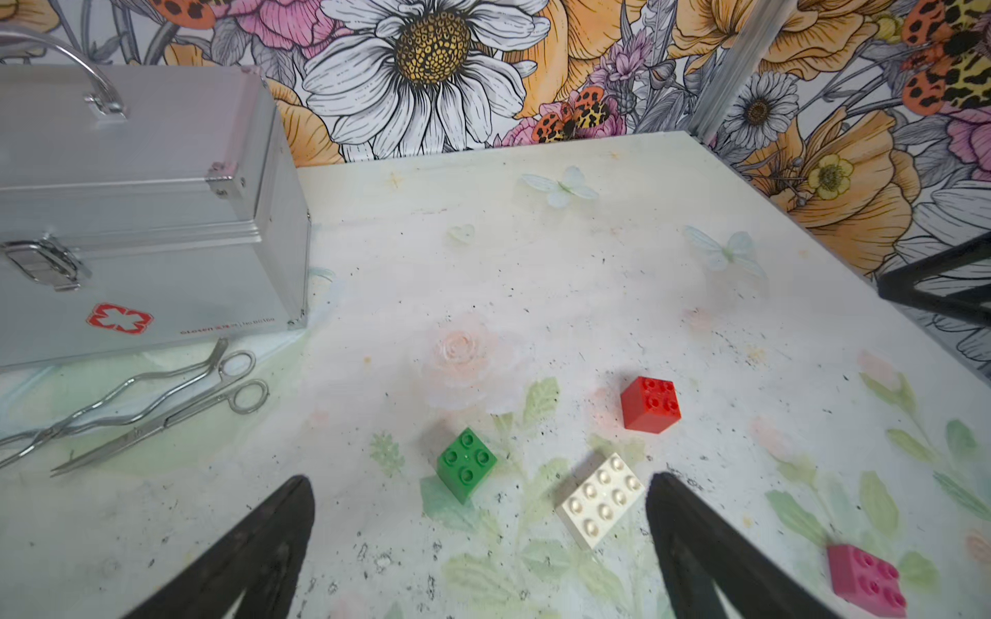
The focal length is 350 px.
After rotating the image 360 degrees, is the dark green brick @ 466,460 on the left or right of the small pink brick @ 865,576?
Left.
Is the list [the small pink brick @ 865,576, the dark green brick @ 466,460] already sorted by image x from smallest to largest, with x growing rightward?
No.
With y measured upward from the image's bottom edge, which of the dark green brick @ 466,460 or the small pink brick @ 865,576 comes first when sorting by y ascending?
The small pink brick.
